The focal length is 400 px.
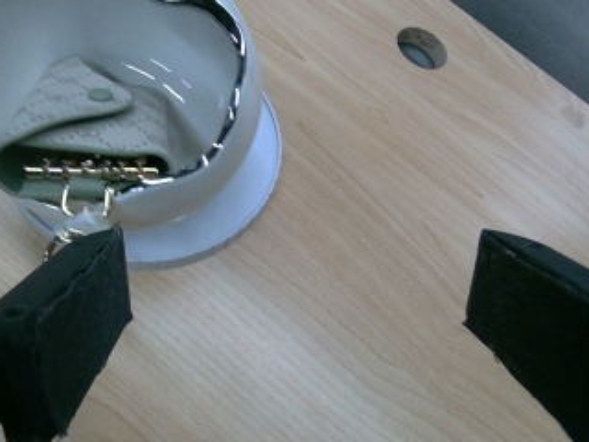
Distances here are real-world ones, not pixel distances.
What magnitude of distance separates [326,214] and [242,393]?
0.12m

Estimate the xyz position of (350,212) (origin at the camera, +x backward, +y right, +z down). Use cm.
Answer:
(-27.5, 3.7, -0.6)

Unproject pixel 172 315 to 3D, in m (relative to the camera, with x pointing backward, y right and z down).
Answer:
(-0.215, -0.067, 0.052)

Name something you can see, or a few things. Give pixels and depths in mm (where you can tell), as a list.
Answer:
- pale green key case (80, 102): 159 mm
- ring (57, 247)
- white bowl (177, 56): 203 mm

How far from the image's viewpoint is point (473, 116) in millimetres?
347

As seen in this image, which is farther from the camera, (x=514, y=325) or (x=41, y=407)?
(x=514, y=325)

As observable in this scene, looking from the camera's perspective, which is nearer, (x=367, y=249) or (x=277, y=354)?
(x=277, y=354)

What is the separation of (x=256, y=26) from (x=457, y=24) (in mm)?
202

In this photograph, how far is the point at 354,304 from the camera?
25.1 centimetres

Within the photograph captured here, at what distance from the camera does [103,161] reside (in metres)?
0.15

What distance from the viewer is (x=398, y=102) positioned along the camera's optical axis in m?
0.33

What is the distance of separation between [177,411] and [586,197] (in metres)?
0.35

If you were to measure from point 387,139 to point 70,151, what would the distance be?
229 mm

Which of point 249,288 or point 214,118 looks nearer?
point 214,118

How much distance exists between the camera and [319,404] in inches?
8.76

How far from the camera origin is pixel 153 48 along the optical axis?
20.5cm

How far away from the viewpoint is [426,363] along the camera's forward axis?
251mm

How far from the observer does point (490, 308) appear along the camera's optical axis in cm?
9.0
